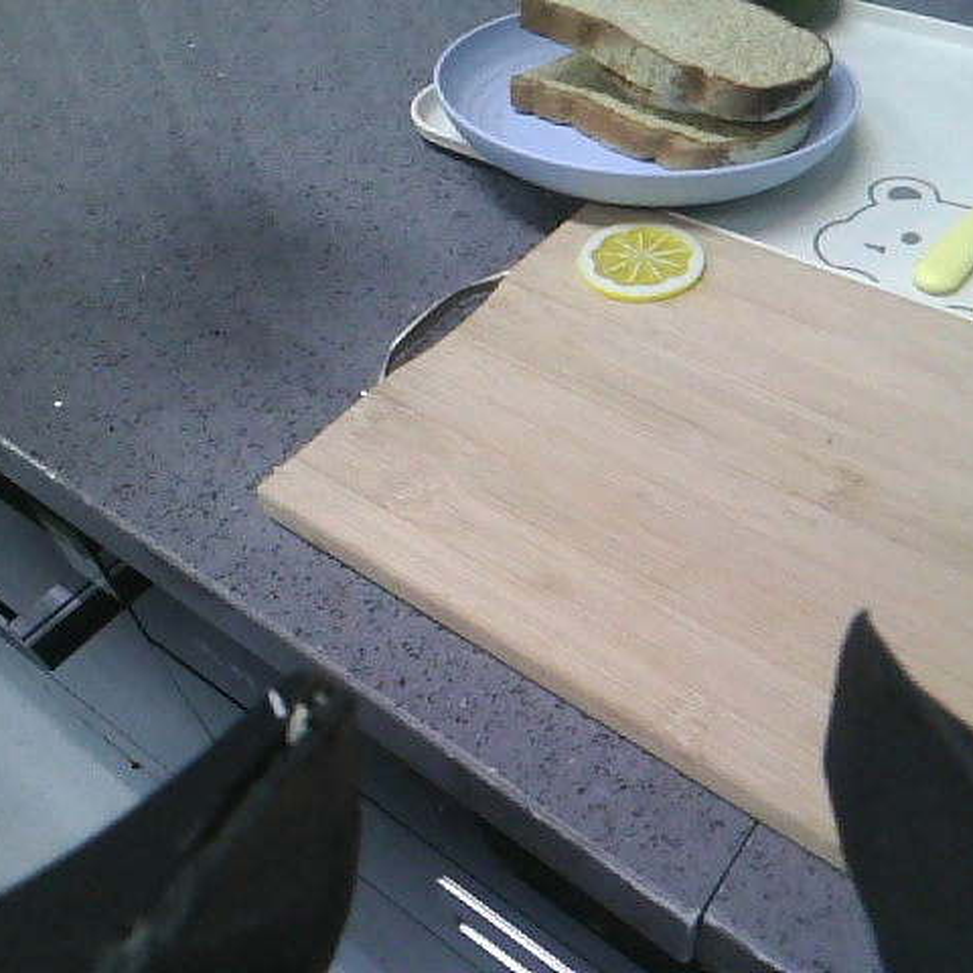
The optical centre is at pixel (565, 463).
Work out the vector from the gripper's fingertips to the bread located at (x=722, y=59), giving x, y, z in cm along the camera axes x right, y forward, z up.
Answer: [7.4, 37.7, 23.0]
